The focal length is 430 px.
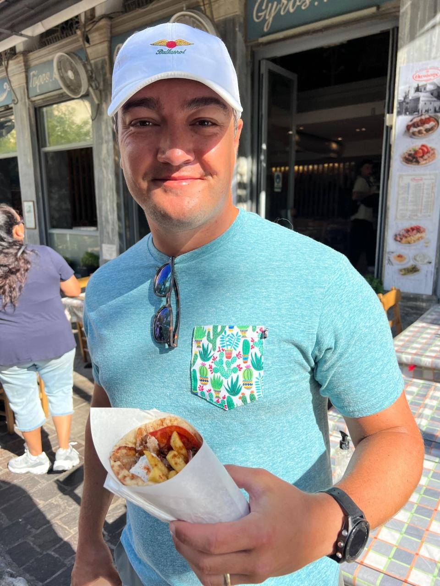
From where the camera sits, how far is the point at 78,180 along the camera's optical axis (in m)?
10.0

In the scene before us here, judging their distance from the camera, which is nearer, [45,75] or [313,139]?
[45,75]

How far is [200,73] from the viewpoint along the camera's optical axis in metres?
1.14

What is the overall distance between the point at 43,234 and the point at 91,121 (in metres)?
3.19

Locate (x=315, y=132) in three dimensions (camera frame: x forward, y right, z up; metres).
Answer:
(13.02, 2.90, 4.92)

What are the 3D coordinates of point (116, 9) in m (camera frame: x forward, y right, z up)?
(7.26, -1.76, 4.83)

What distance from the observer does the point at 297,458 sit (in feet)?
3.73

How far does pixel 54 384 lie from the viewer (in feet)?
12.7

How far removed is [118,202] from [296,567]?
7794mm

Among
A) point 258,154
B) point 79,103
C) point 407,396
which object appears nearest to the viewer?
point 407,396

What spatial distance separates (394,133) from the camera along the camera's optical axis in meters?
4.98

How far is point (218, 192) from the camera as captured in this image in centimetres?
119

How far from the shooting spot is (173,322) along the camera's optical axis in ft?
3.89

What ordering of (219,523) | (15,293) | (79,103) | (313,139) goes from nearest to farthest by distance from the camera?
(219,523), (15,293), (79,103), (313,139)

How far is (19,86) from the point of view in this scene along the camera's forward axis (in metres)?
9.62

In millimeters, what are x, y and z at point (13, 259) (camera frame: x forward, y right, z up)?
(3479, -1680, 271)

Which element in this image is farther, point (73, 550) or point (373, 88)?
point (373, 88)

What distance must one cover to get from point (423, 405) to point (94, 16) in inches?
325

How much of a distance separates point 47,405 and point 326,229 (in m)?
9.45

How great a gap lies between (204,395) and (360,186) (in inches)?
383

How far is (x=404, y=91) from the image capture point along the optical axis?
4.82m

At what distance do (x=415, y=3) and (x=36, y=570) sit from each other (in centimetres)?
626
